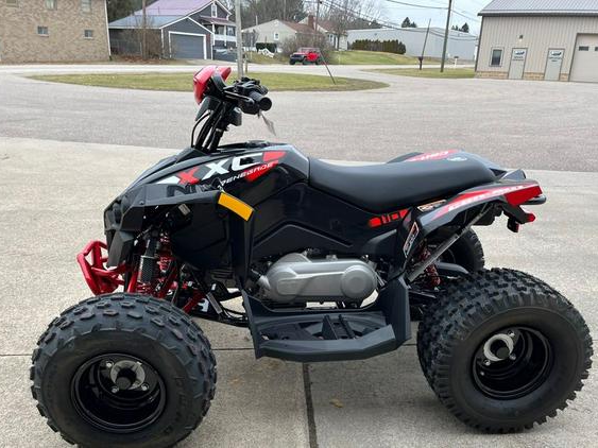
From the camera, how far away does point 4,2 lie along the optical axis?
4012cm

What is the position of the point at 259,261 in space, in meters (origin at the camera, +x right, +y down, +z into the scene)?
(-0.19, 0.19, 2.70)

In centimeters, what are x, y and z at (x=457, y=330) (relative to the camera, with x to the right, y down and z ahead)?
(71, 48, 243)

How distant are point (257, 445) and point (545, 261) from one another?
3.27 m

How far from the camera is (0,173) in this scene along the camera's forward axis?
23.1 ft

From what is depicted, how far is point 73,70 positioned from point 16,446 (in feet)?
96.2

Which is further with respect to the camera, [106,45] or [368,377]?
[106,45]

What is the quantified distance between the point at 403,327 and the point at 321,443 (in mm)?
645

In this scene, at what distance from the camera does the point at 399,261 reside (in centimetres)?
271

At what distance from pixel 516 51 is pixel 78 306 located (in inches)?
1671

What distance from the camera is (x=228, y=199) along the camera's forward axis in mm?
2376

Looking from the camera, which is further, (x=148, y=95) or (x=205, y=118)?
(x=148, y=95)

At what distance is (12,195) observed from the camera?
6.08 meters

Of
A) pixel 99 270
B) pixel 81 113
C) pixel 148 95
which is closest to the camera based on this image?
pixel 99 270

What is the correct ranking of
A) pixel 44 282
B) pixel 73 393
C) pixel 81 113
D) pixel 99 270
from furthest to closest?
pixel 81 113 > pixel 44 282 > pixel 99 270 > pixel 73 393

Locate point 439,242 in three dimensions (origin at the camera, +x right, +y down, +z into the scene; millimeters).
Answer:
(770, 102, 2992)

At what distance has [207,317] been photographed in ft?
9.54

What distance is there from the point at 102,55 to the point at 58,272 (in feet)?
149

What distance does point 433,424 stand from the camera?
8.60 ft

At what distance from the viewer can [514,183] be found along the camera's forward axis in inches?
103

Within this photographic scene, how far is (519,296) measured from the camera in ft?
7.92

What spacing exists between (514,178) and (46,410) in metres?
2.38
